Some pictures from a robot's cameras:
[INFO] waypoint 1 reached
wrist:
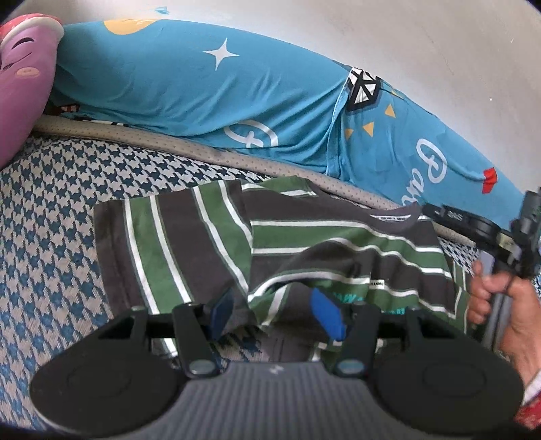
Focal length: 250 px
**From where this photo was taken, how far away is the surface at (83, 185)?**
8.7 in

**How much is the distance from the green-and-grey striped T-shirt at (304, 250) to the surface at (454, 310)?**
9.3 in

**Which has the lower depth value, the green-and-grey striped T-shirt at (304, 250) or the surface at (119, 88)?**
the green-and-grey striped T-shirt at (304, 250)

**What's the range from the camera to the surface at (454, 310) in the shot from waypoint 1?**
10.7 in

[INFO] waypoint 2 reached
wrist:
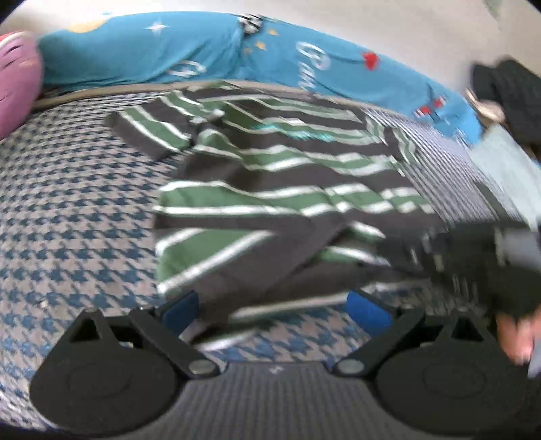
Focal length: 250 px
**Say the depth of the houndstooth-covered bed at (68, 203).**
7.7 in

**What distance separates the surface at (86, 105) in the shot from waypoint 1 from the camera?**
11.0 in

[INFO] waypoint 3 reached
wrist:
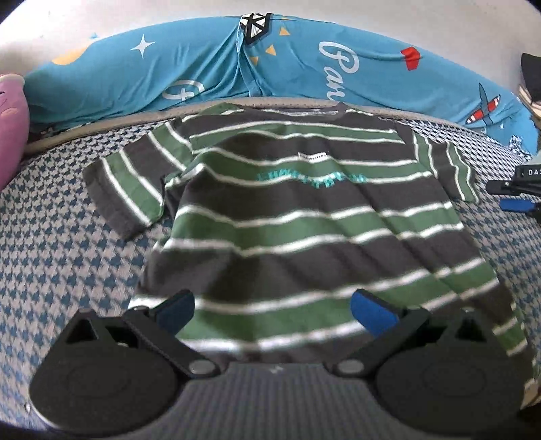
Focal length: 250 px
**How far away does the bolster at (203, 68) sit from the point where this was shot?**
14.0 in

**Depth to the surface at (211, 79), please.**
14.5 in

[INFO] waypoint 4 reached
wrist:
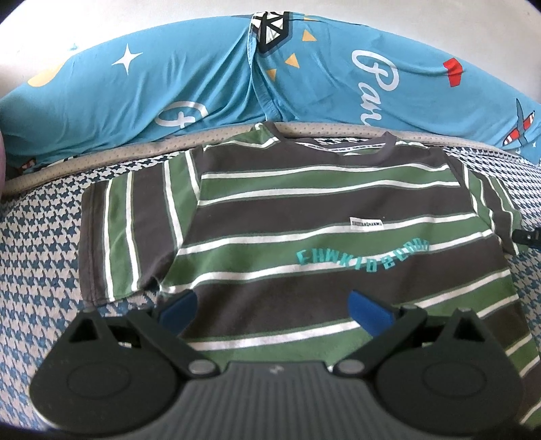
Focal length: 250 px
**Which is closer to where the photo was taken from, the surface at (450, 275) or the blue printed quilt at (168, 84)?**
the surface at (450, 275)

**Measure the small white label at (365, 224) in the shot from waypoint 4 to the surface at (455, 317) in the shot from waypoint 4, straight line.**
6.4 in

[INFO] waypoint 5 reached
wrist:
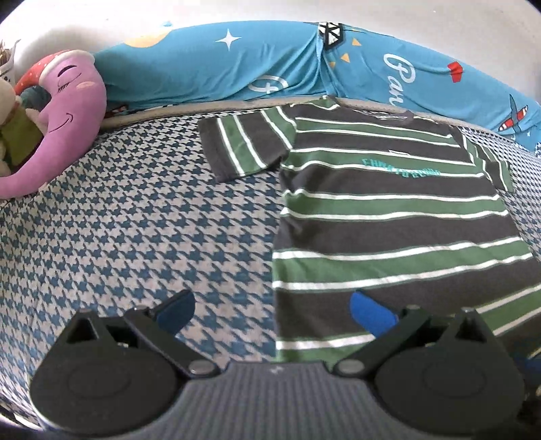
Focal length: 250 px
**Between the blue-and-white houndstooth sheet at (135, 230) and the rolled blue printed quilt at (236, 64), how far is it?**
14.3 in

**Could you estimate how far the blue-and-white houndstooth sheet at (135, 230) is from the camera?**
10.0 in

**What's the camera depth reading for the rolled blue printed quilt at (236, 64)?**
15.9 in

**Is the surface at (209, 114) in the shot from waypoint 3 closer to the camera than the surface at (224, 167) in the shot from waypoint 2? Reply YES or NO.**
NO

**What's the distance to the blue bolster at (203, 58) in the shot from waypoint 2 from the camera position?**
16.5 in

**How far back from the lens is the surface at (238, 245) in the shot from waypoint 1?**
9.2 in

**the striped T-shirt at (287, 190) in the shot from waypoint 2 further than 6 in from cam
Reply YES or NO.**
YES

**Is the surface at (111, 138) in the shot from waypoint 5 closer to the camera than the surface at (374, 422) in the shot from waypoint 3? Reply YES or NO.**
NO

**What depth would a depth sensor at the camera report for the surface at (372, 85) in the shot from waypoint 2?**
22.4 in

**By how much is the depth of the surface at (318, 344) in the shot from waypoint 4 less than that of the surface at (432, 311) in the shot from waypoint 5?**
1.2 in

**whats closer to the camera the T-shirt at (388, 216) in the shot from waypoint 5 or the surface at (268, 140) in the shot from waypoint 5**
the T-shirt at (388, 216) in the shot from waypoint 5

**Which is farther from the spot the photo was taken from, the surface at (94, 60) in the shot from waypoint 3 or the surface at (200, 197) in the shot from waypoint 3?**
the surface at (94, 60) in the shot from waypoint 3

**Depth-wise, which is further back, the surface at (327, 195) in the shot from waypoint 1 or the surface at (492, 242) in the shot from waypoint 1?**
the surface at (327, 195) in the shot from waypoint 1

